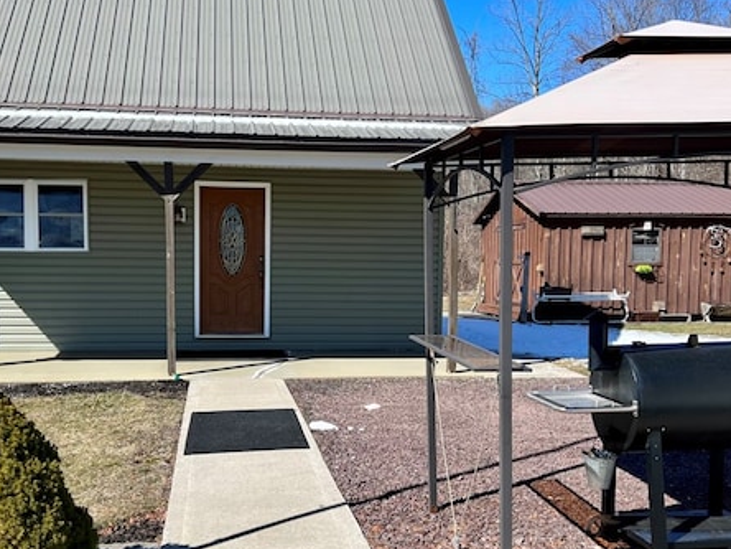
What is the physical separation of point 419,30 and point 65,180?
6.04m

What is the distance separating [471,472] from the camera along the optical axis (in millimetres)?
5451

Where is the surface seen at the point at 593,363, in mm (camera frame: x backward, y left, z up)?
(-3980, -1120, -441)

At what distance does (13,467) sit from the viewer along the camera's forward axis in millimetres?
3127

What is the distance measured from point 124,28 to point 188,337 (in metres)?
4.75

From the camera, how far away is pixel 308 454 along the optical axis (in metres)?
5.76

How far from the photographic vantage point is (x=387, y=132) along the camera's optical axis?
9974 mm

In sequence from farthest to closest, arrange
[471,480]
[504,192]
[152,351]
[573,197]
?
[573,197], [152,351], [471,480], [504,192]

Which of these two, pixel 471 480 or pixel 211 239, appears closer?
pixel 471 480

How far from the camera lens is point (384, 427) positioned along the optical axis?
266 inches

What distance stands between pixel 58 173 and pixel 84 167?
0.36 m

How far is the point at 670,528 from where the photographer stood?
13.2 ft

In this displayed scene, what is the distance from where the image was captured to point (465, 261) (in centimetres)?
2774

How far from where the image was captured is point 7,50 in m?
10.9

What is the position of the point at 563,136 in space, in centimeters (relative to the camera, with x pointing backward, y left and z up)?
(-353, -85, 60)

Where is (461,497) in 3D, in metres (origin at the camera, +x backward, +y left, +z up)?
(-4.88, -0.59, -1.37)

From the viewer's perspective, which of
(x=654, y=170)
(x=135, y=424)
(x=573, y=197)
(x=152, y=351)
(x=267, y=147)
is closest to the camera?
(x=135, y=424)

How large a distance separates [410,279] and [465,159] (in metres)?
6.72

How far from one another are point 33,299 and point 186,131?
3461mm

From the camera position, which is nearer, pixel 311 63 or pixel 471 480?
pixel 471 480

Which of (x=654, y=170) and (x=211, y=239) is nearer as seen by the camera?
(x=211, y=239)

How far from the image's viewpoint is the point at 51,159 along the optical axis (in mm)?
8676

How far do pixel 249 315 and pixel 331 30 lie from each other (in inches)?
189
